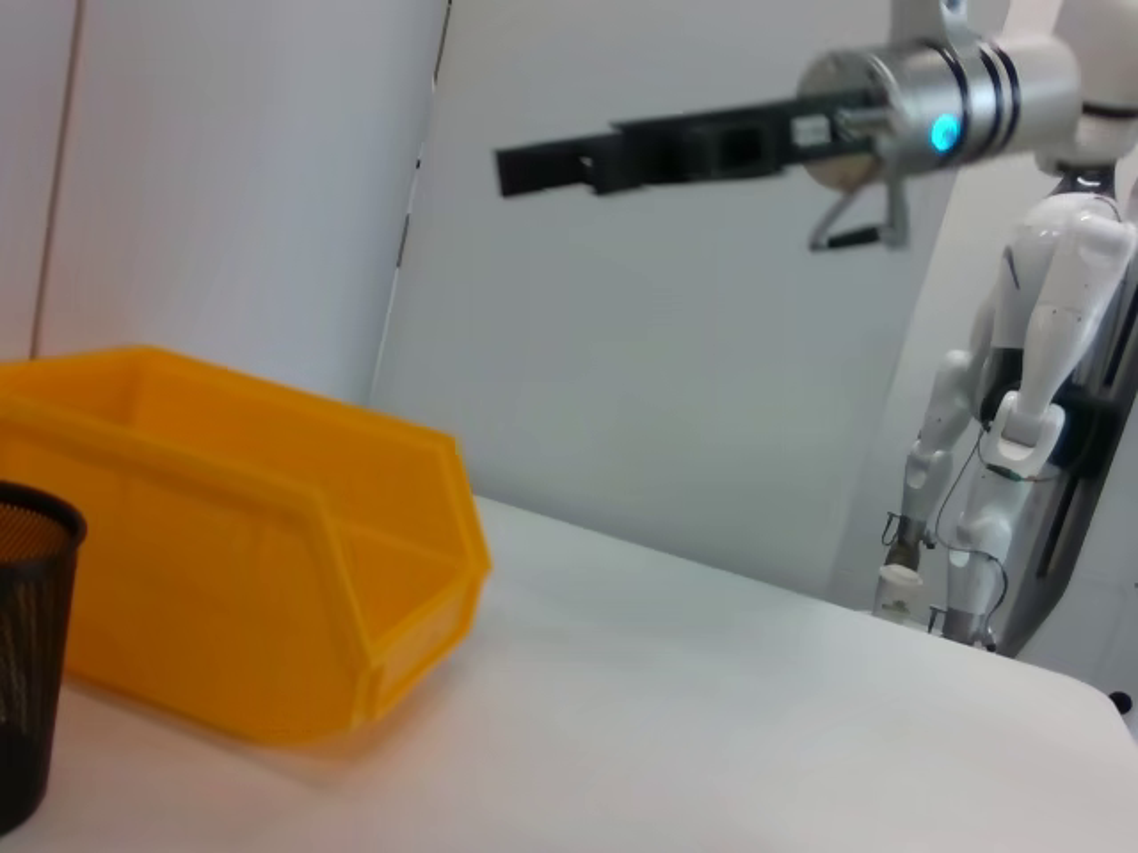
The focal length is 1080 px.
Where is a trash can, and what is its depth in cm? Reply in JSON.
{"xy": [41, 528], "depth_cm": 40.2}
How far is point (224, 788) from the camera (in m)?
0.429
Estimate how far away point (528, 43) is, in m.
0.845
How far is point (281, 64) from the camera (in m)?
0.654
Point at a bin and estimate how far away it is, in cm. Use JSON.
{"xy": [287, 560], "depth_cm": 42.9}
